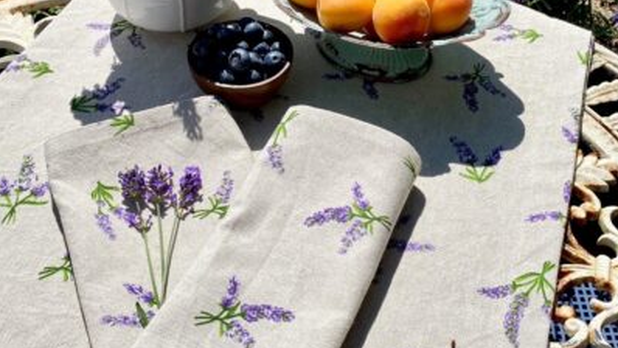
**need width of the brown ceramic bowl at (241,90)
A. 74 cm
B. 37 cm
C. 9 cm
D. 19 cm**
C

**Could you tell me how far apart the brown ceramic bowl at (241,90) and the apricot at (401,14) really are?
A. 9 cm
B. 17 cm
C. 5 cm
D. 3 cm**
B

